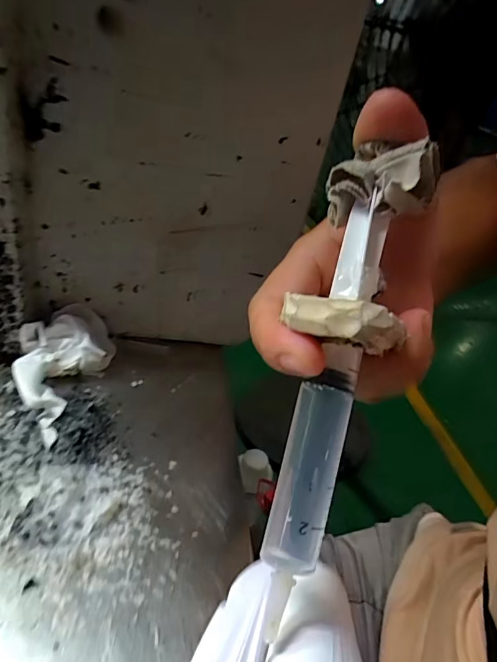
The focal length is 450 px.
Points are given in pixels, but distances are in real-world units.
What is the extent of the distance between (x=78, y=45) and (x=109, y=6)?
0.03 metres

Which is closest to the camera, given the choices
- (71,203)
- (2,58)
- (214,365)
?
(2,58)

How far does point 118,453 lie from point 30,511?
2.47 inches

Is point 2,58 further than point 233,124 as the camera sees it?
No

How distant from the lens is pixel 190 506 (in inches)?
10.76

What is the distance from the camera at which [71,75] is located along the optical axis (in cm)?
26.7

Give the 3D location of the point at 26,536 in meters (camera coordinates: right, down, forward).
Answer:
(-0.115, 0.107, 0.234)

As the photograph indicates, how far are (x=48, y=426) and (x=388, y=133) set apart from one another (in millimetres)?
256

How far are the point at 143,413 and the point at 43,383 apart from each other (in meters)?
0.07

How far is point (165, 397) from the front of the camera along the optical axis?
344mm

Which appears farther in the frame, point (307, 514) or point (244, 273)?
point (244, 273)

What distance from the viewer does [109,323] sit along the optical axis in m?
0.38

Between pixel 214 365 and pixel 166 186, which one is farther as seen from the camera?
pixel 214 365

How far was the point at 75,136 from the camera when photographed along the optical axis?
28.8cm

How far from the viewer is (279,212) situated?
33.7cm

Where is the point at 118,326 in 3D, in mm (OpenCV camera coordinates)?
(-109, -4, 377)

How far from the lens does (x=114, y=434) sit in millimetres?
304

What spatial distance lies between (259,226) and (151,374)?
0.14 m

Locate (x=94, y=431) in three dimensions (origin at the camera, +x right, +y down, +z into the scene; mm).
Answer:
(-103, 67, 300)

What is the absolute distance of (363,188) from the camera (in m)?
0.15

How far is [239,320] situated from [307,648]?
280 mm

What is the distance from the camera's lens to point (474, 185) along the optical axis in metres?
0.33

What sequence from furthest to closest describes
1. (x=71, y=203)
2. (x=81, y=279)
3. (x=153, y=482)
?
1. (x=81, y=279)
2. (x=71, y=203)
3. (x=153, y=482)
